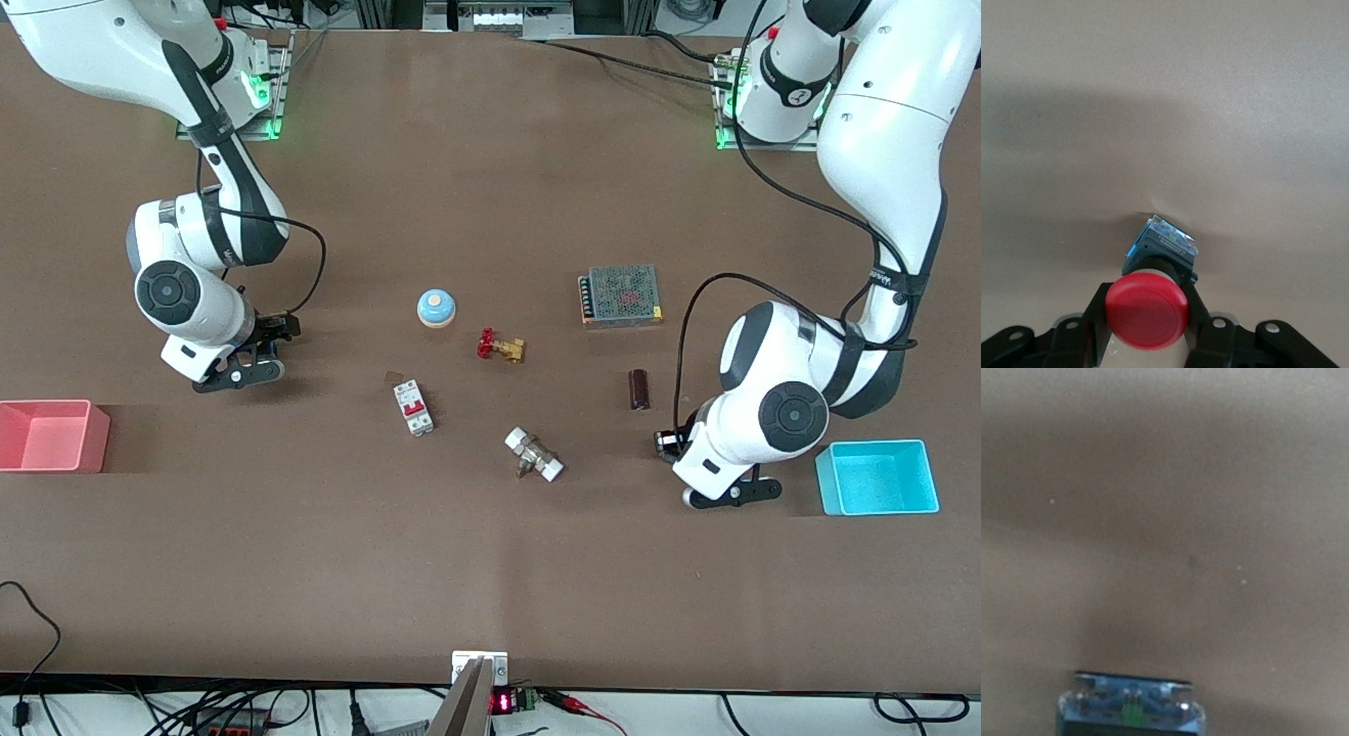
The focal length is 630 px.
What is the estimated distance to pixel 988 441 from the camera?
0.148m

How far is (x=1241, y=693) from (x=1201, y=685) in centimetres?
1.1

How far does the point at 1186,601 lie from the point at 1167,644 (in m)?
0.013

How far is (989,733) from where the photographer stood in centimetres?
16.9

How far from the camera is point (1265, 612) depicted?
162 mm

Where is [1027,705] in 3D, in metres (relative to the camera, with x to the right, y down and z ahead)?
(-0.037, 0.042, 0.167)

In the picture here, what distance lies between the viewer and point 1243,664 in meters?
0.166

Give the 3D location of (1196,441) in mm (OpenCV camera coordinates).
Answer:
(7, -26, 150)

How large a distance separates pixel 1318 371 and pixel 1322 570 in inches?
1.90

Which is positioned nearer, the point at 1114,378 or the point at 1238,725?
the point at 1114,378

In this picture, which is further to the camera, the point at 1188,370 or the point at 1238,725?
the point at 1238,725

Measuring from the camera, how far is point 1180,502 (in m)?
0.153

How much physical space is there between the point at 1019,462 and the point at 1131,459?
0.027 meters

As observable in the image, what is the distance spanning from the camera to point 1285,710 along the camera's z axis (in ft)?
0.559

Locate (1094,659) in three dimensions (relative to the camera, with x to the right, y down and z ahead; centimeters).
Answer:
(-1.9, 2.8, 16.4)

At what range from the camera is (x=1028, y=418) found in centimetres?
14.7

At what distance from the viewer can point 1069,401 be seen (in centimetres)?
14.6

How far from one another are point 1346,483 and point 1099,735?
8.4 cm

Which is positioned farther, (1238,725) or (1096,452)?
(1238,725)

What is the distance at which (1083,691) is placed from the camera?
0.156 metres
